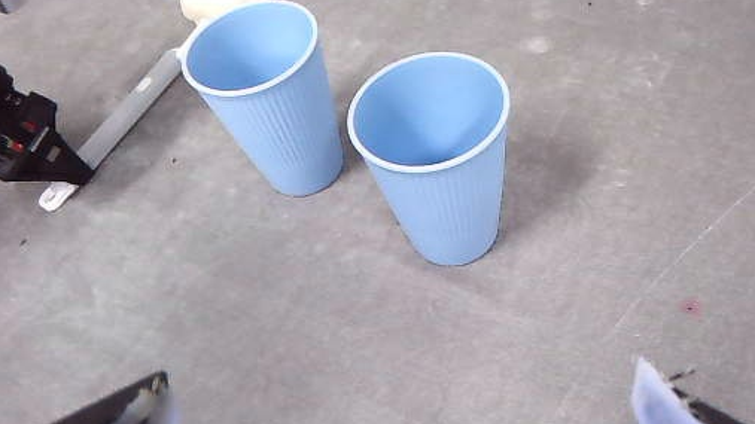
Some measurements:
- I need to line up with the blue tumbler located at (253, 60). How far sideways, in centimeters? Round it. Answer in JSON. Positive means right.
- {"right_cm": -10}
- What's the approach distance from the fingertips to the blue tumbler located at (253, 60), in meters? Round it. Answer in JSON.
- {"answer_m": 0.33}
